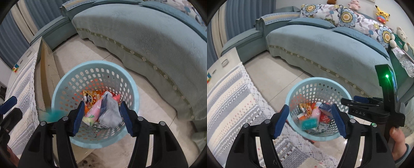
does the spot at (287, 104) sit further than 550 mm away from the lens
No.
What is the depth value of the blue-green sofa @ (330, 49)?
The scene depth at the blue-green sofa @ (330, 49) is 493 mm.
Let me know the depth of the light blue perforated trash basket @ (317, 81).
The photo places the light blue perforated trash basket @ (317, 81) at a depth of 368 mm.
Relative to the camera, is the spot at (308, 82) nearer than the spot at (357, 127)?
No.
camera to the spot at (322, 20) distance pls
Looking through the camera, the spot at (322, 20) is about 739 mm away.
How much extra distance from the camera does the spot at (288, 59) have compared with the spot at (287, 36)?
Behind the spot at (287, 36), at a greater camera distance, sits the spot at (288, 59), by 220 mm.
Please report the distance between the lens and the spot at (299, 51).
By my estimate, the spot at (299, 51) is 666 mm from the camera.
